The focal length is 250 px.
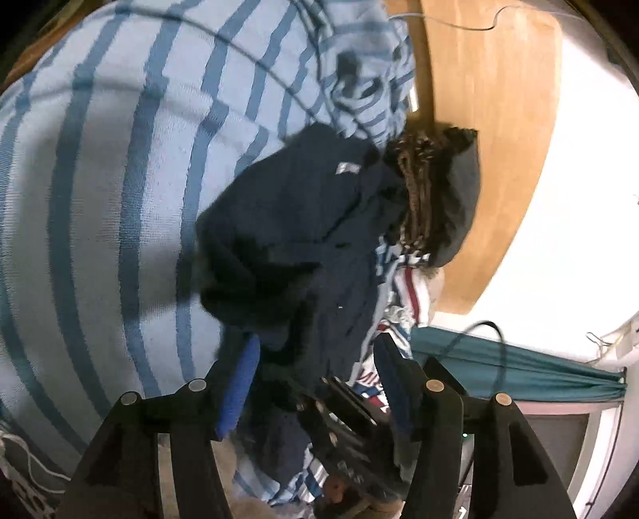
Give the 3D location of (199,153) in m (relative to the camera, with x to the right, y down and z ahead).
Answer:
(-0.075, -0.075, 0.129)

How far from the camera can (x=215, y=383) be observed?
0.251 ft

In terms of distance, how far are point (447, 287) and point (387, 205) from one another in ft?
2.775

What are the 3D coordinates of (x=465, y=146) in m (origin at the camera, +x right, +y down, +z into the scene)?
(0.284, -0.242, 0.365)

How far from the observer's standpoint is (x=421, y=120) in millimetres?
503

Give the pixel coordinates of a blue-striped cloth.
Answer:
(100,180)

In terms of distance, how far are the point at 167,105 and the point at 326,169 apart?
167 millimetres

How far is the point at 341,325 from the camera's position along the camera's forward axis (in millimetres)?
463

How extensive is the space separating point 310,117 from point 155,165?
0.179m

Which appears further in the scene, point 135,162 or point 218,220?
point 218,220

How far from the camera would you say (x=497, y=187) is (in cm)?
55.8

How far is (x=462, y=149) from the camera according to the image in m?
0.356

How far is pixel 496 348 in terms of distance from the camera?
1.123 meters

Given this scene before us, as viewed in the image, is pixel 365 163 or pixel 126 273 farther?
pixel 365 163

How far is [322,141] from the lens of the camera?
21.4cm

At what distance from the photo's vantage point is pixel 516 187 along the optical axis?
522 mm

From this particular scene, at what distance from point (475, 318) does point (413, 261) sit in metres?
0.690

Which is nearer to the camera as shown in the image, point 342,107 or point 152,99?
point 152,99
